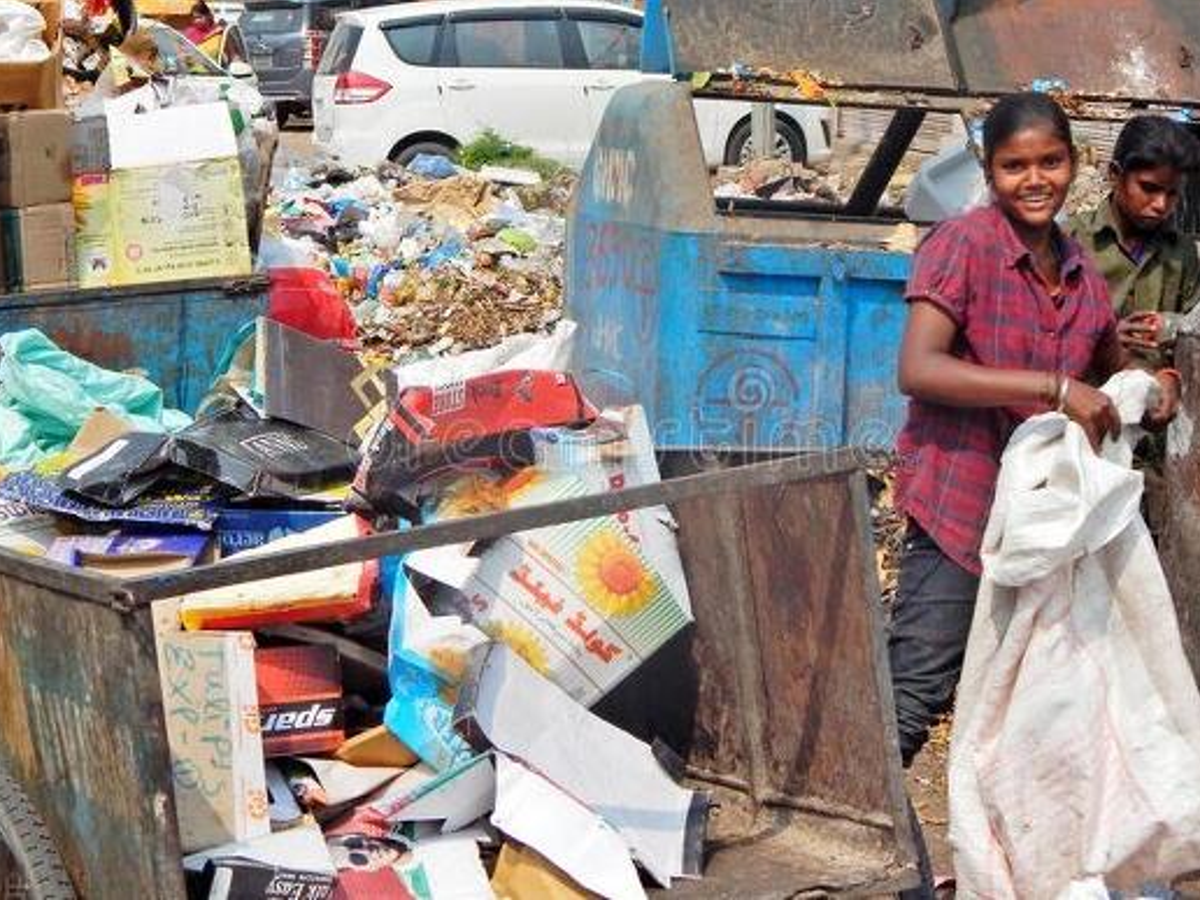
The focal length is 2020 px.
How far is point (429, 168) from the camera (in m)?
15.39
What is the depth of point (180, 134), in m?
5.65
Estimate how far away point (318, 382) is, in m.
4.43
